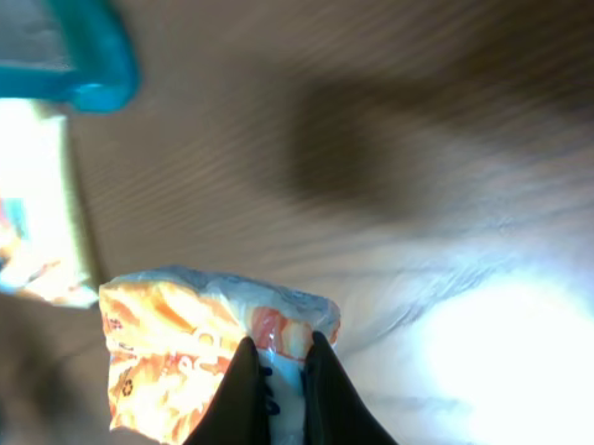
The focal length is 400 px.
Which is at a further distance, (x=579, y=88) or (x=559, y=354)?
(x=559, y=354)

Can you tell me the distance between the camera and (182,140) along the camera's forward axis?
221 millimetres

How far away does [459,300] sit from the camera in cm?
16.9

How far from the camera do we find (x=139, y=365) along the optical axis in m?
0.124

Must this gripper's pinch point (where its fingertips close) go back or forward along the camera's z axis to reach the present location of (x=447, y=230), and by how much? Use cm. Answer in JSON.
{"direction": "forward", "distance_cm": 7.1}

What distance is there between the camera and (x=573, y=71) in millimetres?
135

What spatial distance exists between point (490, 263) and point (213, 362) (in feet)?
0.368

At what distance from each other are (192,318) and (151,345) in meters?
0.020

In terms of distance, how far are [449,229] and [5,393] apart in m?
0.502

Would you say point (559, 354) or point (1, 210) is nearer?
point (559, 354)

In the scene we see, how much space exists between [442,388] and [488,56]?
0.138m

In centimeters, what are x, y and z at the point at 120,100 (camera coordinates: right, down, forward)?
(-10.2, -7.0, 22.5)

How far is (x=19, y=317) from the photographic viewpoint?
1.204ft

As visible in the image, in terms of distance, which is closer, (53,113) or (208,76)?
(208,76)

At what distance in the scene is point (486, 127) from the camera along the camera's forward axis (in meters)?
0.150

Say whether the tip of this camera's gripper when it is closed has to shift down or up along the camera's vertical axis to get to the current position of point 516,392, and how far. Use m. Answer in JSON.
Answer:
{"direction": "down", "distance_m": 0.034}

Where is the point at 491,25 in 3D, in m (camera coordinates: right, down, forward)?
(0.068, -0.069, 0.142)

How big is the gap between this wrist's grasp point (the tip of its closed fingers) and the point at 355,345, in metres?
0.112

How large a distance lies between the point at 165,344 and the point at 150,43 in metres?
0.173

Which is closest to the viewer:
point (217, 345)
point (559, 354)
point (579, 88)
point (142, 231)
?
point (217, 345)

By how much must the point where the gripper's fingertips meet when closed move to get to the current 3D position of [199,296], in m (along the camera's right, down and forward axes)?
(-0.022, -0.014, 0.016)

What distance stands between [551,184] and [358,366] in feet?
0.383

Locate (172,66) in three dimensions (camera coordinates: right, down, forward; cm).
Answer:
(-6.7, -8.5, 21.2)

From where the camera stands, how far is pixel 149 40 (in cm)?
21.6

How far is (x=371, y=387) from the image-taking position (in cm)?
19.9

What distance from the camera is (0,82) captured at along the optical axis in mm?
171

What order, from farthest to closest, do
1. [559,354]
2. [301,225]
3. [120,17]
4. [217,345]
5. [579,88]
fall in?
1. [120,17]
2. [301,225]
3. [559,354]
4. [579,88]
5. [217,345]
